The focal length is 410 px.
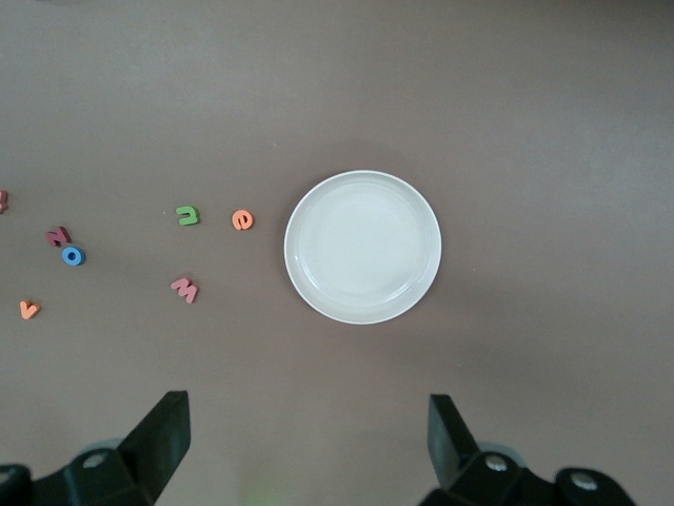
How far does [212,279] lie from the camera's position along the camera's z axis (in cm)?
55.1

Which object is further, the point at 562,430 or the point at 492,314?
the point at 562,430

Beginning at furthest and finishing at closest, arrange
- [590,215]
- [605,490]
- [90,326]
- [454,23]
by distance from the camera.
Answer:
[90,326] → [590,215] → [454,23] → [605,490]

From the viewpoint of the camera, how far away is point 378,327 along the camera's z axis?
56.3 centimetres

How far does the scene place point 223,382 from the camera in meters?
0.585

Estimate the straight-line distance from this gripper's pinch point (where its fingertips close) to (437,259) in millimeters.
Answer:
383

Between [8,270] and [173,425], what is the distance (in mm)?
576

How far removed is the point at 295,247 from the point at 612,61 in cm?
44.6

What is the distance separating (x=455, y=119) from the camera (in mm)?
502

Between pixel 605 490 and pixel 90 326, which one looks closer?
pixel 605 490

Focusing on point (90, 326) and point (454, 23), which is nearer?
point (454, 23)

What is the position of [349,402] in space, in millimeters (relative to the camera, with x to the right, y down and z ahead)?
(14, 213, 589)

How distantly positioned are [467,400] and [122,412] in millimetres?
506

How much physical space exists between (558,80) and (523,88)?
4.2cm

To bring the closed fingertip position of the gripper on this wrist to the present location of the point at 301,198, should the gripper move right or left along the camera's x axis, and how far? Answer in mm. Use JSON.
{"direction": "left", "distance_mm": 38}

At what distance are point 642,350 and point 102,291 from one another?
0.756 metres

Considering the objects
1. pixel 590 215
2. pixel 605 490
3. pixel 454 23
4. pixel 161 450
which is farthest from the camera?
pixel 590 215

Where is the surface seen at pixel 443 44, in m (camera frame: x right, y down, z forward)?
(0.124, -0.251, 0.484)

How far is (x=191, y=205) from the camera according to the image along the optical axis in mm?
529

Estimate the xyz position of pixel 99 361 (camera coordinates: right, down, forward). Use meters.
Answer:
(-0.345, 0.153, 0.580)

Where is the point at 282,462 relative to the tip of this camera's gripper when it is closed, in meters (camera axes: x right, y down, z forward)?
(-0.075, 0.254, 0.449)

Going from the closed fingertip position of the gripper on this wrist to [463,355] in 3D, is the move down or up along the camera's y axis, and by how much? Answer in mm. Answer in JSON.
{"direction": "down", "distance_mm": 82}

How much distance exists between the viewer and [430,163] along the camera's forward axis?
1.687 feet

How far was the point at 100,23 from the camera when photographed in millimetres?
483

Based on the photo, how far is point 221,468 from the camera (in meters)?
0.618

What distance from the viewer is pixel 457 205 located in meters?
0.525
